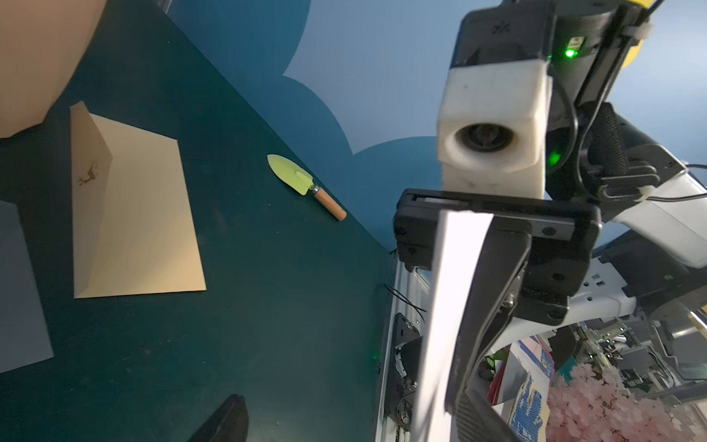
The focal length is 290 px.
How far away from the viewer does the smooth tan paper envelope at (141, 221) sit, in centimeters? The smooth tan paper envelope at (141, 221) has a depth from the camera of 30.8 cm.
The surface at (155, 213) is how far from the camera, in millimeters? In camera coordinates, the surface at (155, 213) has a depth of 323 mm.
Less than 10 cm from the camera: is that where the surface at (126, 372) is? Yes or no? No.
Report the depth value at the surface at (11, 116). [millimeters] The z-distance from the camera to the surface at (11, 116) is 236 mm.
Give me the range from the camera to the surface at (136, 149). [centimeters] The surface at (136, 149) has a depth from the camera of 34.8 cm.
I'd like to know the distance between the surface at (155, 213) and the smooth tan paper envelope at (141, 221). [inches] Measured point to point, the surface at (155, 213) and the smooth tan paper envelope at (141, 221) are 0.7 in apart.
